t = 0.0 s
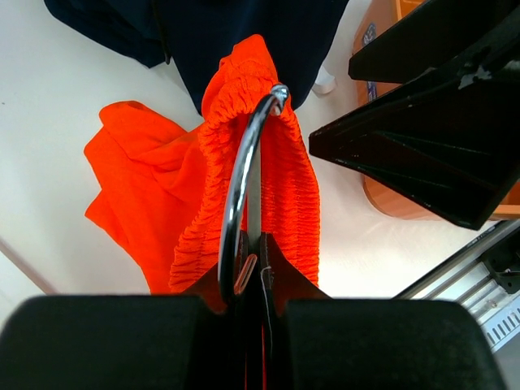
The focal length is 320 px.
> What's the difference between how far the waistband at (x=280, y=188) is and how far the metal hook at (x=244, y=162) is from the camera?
87 millimeters
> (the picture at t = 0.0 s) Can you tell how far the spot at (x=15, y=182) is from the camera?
419 millimeters
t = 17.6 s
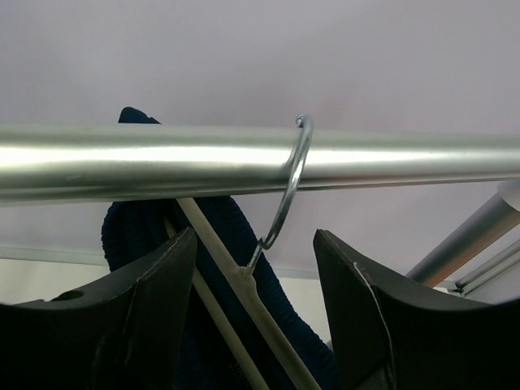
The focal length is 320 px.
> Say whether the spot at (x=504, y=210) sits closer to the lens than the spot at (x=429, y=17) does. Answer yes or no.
yes
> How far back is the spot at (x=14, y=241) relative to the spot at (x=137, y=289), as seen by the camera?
487 millimeters
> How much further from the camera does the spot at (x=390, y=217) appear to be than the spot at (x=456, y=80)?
197 millimeters
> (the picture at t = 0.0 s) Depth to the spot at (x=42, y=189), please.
422 millimeters
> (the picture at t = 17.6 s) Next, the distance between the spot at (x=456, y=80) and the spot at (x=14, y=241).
743 millimeters
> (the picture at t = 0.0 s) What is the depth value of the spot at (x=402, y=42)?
177 millimeters
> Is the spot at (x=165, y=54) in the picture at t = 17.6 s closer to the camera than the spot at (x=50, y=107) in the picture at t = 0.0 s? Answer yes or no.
yes
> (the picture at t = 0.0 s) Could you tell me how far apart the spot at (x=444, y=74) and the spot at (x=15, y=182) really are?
502 millimeters
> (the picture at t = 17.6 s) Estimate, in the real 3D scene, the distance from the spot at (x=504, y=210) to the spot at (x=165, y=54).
329 millimeters
